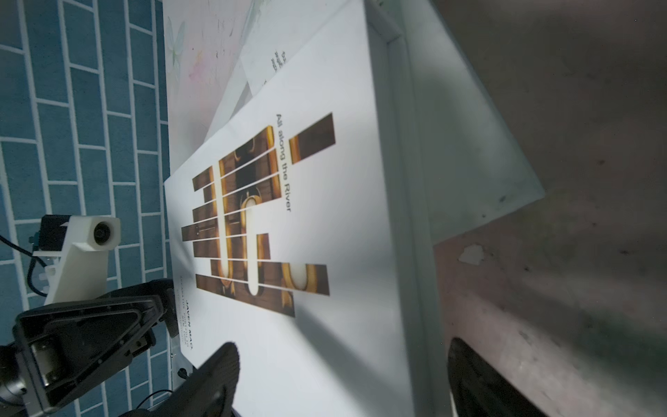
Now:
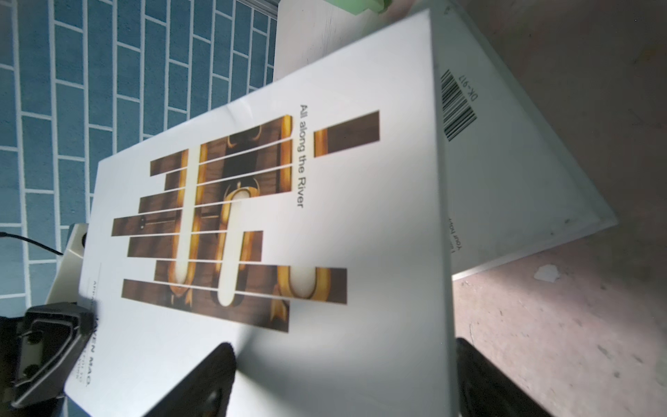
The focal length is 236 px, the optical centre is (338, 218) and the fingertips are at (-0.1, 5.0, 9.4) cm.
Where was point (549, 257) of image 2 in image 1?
[474, 236]
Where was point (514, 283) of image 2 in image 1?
[440, 266]
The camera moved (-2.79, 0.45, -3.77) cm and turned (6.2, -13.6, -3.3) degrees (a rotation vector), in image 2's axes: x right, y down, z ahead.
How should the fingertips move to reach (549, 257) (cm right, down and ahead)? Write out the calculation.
Match in image 1: (474, 236)
Lens distortion: small, but non-square pixels can throw off triangulation
Estimated depth: about 13.5 cm
Right of the camera = (x - centre x) * depth / focal length = (549 - 338) * 13.5 / 236 = 12.1 cm
Down from the camera = (y - centre y) * depth / focal length = (257 - 218) * 13.5 / 236 = 2.2 cm
From the fingertips = (right, down, depth) - fingertips = (12.1, 2.2, 13.5) - (-0.1, 5.0, 9.4) = (12.2, -2.8, 4.1) cm
Between the fingers? no
